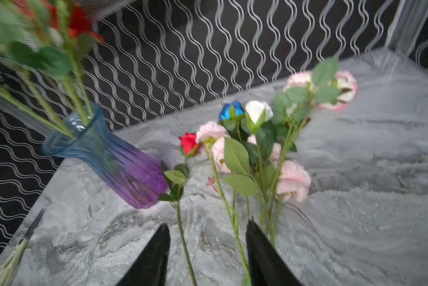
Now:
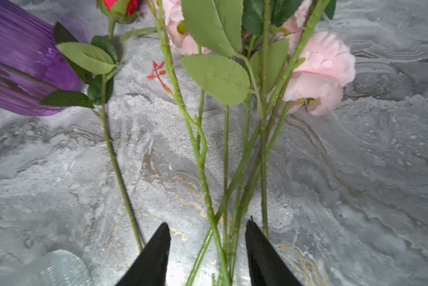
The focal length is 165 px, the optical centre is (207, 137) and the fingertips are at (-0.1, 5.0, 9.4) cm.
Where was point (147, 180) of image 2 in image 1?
[202, 249]
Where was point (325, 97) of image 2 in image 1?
[297, 191]
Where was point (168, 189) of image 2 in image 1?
[216, 255]
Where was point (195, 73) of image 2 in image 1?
[230, 182]
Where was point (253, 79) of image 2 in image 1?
[256, 184]
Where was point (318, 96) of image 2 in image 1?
[294, 190]
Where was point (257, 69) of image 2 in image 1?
[259, 179]
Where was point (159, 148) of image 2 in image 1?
[210, 226]
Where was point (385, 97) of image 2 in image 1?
[339, 189]
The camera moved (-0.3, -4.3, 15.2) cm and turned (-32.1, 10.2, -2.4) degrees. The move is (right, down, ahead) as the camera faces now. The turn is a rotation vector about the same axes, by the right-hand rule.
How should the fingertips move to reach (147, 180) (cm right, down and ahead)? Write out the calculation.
Match in image 1: (202, 249)
Lens distortion: small, but non-square pixels can throw off triangulation
Depth by eye ≈ 18.5 cm
Right of the camera ≈ -6.7 cm
Down from the camera ≈ 4.4 cm
From the fingertips = (right, down, depth) - fingertips = (-6.7, 4.4, 18.5) - (-0.1, 5.0, 9.4) = (-6.6, -0.6, 9.1) cm
Between the fingers? no
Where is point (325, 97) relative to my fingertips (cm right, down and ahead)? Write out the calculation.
Match in image 1: (297, 191)
Lens distortion: small
With the camera's turn undone = (297, 191) rotated by (32.1, -10.2, 2.4) degrees = (260, 98)
Shift in x = 260 - 325 = -65 px
Pixels from centre = 260 - 207 = 53 px
Depth = (focal length * move right - pixels from centre * move ahead) / shift = (165 * (-0.3) - 53 * 15.2) / (-65) = (-49.5 - 805.6) / (-65) = -855.1 / (-65) = 13.2 cm
Right of the camera ≈ 9.5 cm
Down from the camera ≈ -3.0 cm
From the fingertips = (right, down, depth) - fingertips = (9.5, -3.0, 13.2) - (-0.1, 5.0, 9.4) = (9.6, -8.0, 3.8) cm
Between the fingers? no
